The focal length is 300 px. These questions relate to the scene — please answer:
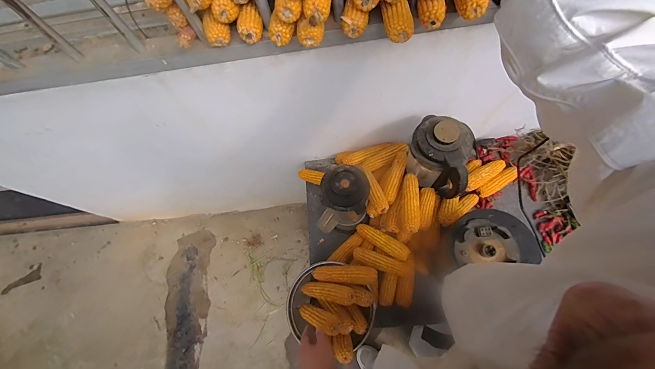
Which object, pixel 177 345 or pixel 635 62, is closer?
pixel 635 62

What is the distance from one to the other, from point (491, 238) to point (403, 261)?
23.5 cm

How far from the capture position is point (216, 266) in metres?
1.45

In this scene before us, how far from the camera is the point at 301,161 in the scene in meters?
1.06

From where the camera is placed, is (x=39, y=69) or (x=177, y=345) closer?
(x=39, y=69)

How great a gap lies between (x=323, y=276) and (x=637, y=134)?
0.70m

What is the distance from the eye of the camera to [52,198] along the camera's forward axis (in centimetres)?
122.9

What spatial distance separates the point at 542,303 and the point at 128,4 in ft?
2.84

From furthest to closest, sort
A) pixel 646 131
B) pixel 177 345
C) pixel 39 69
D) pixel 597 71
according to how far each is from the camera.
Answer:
pixel 177 345 > pixel 39 69 > pixel 597 71 > pixel 646 131

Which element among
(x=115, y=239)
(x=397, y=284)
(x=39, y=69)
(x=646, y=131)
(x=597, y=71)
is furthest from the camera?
(x=115, y=239)

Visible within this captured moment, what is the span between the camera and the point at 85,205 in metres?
1.34

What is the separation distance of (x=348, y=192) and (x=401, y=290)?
33.9 centimetres

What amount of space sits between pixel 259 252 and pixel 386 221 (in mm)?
818

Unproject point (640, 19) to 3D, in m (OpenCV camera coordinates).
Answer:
(0.241, -0.127, 0.226)

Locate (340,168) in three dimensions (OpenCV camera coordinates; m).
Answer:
(0.033, -0.038, 0.723)

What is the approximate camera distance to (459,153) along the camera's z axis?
27.67 inches

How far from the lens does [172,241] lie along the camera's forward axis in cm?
155.6

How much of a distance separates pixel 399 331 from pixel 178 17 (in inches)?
50.27

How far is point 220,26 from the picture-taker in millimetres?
534

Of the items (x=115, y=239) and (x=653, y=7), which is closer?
(x=653, y=7)

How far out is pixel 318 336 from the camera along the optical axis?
59.3 cm

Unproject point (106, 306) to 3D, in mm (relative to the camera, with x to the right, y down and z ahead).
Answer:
(-1077, 599, 1460)

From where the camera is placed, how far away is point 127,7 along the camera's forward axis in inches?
25.23
